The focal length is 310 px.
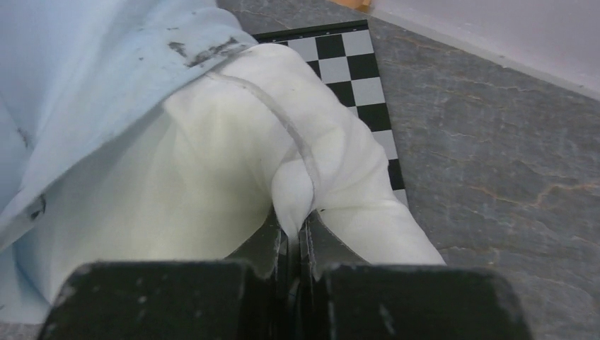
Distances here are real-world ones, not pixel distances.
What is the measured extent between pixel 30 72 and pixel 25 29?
0.87 inches

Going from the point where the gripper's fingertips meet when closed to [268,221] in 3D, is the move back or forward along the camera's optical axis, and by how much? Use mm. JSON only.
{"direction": "back", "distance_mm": 39}

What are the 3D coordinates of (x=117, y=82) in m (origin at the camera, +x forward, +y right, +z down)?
(0.124, -0.074, -0.036)

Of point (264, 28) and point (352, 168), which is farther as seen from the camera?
point (264, 28)

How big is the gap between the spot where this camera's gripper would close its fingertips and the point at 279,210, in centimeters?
3.6

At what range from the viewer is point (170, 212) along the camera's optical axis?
13.0 cm

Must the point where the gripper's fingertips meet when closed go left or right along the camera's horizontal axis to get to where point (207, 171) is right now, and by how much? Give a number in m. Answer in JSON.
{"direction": "left", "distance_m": 0.035}

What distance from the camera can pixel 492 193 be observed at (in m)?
0.368

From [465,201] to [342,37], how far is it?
256 millimetres

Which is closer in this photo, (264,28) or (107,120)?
(107,120)

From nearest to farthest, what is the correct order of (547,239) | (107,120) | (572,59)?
1. (107,120)
2. (547,239)
3. (572,59)

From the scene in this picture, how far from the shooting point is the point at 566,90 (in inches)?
15.81

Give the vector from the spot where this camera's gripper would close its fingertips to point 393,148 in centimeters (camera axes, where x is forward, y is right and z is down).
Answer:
(20.1, 11.0, -4.3)

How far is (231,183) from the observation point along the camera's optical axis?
12.6 centimetres

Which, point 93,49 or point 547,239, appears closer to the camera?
point 93,49

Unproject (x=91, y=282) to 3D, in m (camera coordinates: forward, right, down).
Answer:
(0.033, -0.022, 0.012)

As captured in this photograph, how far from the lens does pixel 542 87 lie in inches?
15.90

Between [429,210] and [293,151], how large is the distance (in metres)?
0.299

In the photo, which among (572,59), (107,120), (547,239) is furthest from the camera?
(572,59)

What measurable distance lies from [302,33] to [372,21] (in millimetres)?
118

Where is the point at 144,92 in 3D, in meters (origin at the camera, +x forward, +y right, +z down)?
(0.122, -0.061, -0.031)

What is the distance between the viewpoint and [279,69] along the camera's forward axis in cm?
13.5

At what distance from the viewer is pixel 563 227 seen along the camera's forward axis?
0.353 m

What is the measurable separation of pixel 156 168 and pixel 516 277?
0.391 m

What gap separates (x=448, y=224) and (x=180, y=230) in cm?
32.6

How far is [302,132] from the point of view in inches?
4.81

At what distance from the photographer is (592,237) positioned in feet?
1.146
